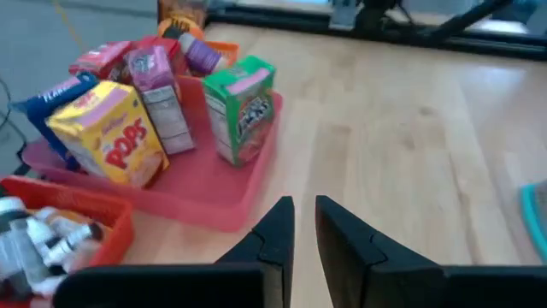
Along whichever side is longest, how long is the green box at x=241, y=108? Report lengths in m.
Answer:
At its longest, the green box at x=241, y=108 measures roughly 0.121 meters.
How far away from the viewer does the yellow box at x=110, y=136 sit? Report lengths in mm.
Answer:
From the lens, the yellow box at x=110, y=136 is about 266 millimeters away.
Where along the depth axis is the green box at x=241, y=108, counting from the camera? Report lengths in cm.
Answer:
Measured from the camera, the green box at x=241, y=108 is 29.8 centimeters away.
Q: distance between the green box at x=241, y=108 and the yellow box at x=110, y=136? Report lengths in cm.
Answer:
The real-world distance between the green box at x=241, y=108 and the yellow box at x=110, y=136 is approximately 13.2 centimeters.
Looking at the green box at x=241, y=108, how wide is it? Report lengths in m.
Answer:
The span of the green box at x=241, y=108 from edge to edge is 0.074 meters.
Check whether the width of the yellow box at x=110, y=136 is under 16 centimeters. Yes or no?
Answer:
yes
